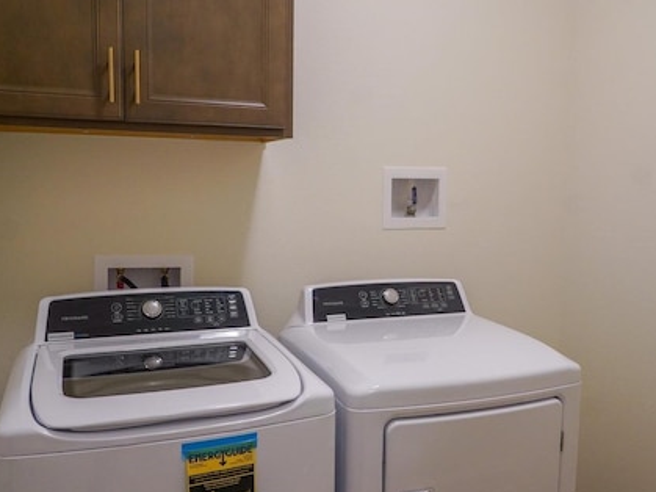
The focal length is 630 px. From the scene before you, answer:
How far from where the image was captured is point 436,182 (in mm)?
2171

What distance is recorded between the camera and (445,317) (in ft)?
6.41

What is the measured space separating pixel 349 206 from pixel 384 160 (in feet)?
0.63

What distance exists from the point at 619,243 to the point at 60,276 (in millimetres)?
1770

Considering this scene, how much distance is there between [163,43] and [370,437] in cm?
101

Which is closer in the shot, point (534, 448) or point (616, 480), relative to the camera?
point (534, 448)

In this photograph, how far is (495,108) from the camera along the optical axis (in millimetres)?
2206

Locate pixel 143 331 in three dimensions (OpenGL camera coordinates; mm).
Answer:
(-463, -216, -1654)

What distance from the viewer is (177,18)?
1509mm

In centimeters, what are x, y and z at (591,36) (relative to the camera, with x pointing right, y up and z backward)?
(96, 76, -220)

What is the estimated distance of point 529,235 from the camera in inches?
91.0

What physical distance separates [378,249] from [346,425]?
2.84ft

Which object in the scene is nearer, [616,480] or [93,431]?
[93,431]

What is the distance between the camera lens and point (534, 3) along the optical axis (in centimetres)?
222

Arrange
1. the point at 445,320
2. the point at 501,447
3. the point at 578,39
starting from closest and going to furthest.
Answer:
the point at 501,447 < the point at 445,320 < the point at 578,39

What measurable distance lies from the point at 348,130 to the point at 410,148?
0.76ft

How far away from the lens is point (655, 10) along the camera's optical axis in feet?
6.33

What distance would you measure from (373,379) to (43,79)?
0.97 m

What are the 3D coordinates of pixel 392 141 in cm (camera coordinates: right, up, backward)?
(22, 35, -208)

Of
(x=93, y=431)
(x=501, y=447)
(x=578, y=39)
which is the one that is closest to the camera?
(x=93, y=431)

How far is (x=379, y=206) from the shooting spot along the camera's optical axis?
2093mm

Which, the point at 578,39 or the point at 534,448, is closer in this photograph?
the point at 534,448

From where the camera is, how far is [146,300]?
67.1 inches
